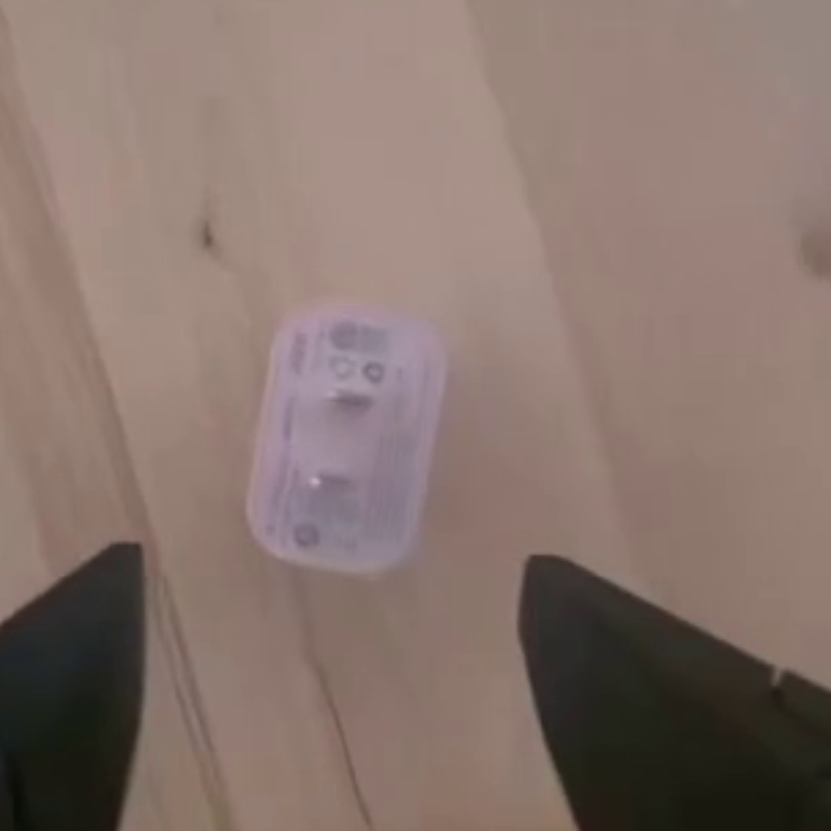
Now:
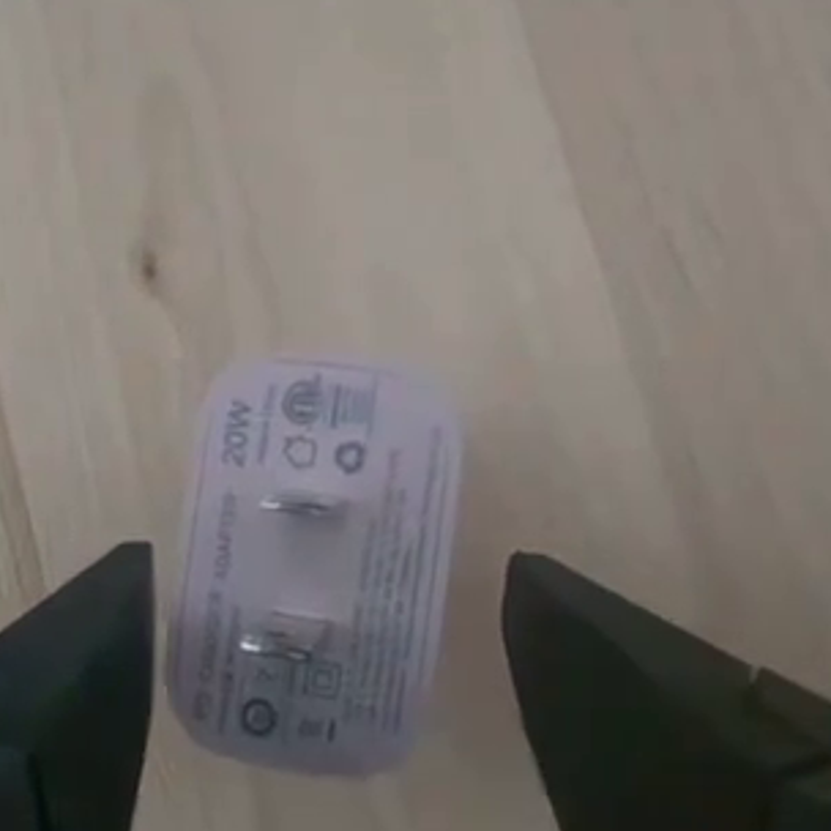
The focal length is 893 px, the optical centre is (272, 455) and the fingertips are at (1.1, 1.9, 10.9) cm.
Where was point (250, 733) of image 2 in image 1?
[301, 545]
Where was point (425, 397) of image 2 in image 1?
[421, 335]
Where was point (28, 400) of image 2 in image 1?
[118, 344]
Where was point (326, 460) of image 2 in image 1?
[358, 373]
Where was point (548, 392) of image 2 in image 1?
[498, 324]
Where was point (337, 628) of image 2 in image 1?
[362, 477]
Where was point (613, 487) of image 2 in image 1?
[547, 392]
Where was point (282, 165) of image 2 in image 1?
[305, 157]
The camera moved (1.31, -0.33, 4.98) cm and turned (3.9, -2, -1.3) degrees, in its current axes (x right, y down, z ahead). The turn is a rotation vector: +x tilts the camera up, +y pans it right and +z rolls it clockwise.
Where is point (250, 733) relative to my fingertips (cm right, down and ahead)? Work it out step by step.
Match in image 1: (301, 545)
Lens distortion: small
Without the rotation = (301, 545) rotated by (-3.9, 2, 1.3) degrees = (330, 608)
Shift in y = 608 - 733 = -125 px
Pixels from centre = 608 - 455 = 153 px
Depth = (focal length × move down - pixels from centre × move ahead) / shift = (893 × (-0.33) - 153 × 4.98) / (-125) = (-294.69 - 761.94) / (-125) = -1056.63 / (-125) = 8.5 cm
Right of the camera = (x - centre x) × depth / focal length = (250 - 272) × 8.5 / 893 = -0.2 cm
Down from the camera = (y - centre y) × depth / focal length = (733 - 455) × 8.5 / 893 = 2.6 cm
From the fingertips = (right, down, depth) - fingertips = (-0.2, 2.6, 8.5) - (1.1, 1.9, 10.9) = (-1.3, 0.7, -2.4) cm
Would the fingertips close on that exact spot? maybe
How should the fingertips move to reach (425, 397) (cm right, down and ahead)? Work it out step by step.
Match in image 1: (421, 335)
Lens distortion: small
Without the rotation = (421, 335) rotated by (-3.9, 2, 1.3) degrees = (454, 400)
Shift in x = 454 - 425 = 29 px
Pixels from centre = 454 - 272 = 182 px
Depth = (focal length × move right - pixels from centre × move ahead) / shift = (893 × 1.31 - 182 × 4.98) / 29 = (1169.83 - 906.36) / 29 = 263.47 / 29 = 9.1 cm
Right of the camera = (x - centre x) × depth / focal length = (425 - 272) × 9.1 / 893 = 1.6 cm
Down from the camera = (y - centre y) × depth / focal length = (397 - 455) × 9.1 / 893 = -0.6 cm
From the fingertips = (right, down, depth) - fingertips = (1.6, -0.6, 9.1) - (1.1, 1.9, 10.9) = (0.5, -2.5, -1.8) cm
Would the fingertips close on that exact spot? no
